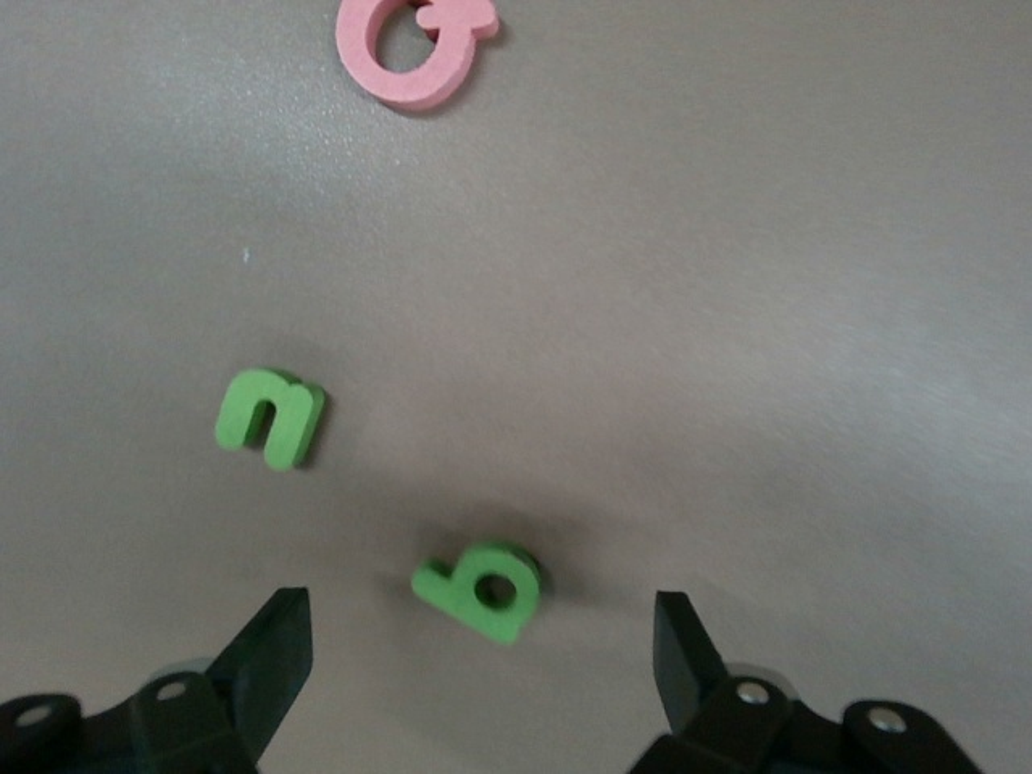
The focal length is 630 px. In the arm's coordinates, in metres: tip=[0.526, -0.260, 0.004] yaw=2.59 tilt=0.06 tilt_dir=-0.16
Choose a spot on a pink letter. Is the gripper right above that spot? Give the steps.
Pink letter: pixel (418, 44)
Going straight down, the gripper lands at: (484, 621)
Gap right in the picture ≈ -0.013 m
Gap up in the picture ≈ 0.151 m
Picture right, in the arm's axes = (cos(yaw), sin(yaw)) = (cos(2.59), sin(2.59)) = (-0.852, 0.524)
Picture up, in the arm's axes = (-sin(yaw), cos(yaw)) = (-0.524, -0.852)
Move = gap right × picture right + gap up × picture up = -0.013 × (-0.852, 0.524) + 0.151 × (-0.524, -0.852) = (-0.068, -0.135) m
Goal = tip + move = (0.526, -0.260) + (-0.068, -0.135) = (0.458, -0.395) m
Distance to move = √((-0.068)² + (-0.135)²) = 0.151 m
Lined up (within 0.02 m)? 0.151 ≥ 0.02, so no
